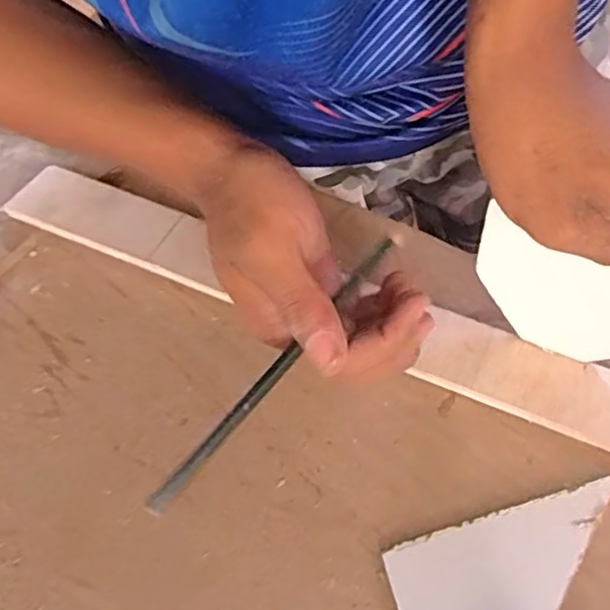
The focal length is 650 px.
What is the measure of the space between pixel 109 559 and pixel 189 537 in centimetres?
3.8

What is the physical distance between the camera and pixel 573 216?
0.797ft

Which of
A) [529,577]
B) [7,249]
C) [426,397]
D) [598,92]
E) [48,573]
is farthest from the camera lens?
[7,249]

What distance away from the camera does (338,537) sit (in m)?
0.33

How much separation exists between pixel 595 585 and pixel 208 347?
24.3cm

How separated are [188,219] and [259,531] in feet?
0.69

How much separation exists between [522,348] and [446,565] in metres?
0.13

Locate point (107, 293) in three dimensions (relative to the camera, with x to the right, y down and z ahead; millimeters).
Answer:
(-123, -9, 433)

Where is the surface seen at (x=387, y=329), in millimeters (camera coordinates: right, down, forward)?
(39, 11, 297)

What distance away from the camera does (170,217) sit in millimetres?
447

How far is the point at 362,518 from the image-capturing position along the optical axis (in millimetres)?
331

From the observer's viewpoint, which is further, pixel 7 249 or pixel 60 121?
pixel 7 249

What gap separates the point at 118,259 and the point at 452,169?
10.02 inches

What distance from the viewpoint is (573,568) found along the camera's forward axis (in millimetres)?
300

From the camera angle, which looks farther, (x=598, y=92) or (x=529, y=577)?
(x=529, y=577)

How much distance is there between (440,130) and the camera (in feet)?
1.31

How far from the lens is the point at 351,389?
1.222 ft

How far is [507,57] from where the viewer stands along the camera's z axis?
0.23 meters

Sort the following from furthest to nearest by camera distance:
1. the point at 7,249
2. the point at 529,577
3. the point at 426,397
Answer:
the point at 7,249 > the point at 426,397 > the point at 529,577

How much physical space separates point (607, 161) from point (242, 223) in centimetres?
15.4

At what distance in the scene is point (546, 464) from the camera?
0.34 metres

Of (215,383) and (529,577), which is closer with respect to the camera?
(529,577)

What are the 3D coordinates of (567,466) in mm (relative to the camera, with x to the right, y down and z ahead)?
(139, 85, 334)
